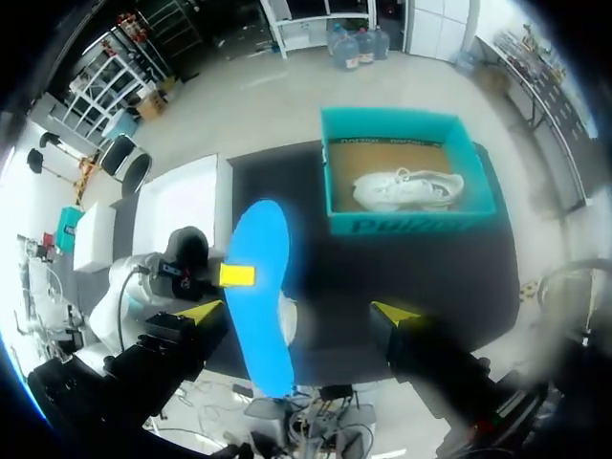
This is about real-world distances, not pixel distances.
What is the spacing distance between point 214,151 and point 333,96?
121.9 centimetres

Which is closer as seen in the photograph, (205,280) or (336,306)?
(205,280)

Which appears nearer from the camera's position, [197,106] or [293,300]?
[293,300]

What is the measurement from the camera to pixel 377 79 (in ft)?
5.099

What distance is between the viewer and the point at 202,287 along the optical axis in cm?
24.0

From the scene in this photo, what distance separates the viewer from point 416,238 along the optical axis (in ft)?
1.542

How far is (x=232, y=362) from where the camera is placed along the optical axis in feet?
1.557

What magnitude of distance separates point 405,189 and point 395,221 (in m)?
0.088

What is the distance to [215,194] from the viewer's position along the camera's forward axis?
0.499 m

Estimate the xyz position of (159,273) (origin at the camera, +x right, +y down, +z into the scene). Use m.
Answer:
(-0.200, 0.061, 0.233)

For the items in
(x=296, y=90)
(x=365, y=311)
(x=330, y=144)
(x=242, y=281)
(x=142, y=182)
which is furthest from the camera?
(x=296, y=90)

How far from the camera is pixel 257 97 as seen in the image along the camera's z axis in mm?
1748

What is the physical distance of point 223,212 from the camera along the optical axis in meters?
0.532

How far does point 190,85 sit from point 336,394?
12.901ft

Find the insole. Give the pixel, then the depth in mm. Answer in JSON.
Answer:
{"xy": [260, 288], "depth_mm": 219}

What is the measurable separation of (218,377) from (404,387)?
135.9cm

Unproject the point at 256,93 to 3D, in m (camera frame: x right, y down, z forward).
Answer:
(-0.463, -1.470, 1.770)

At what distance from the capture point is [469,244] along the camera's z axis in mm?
431
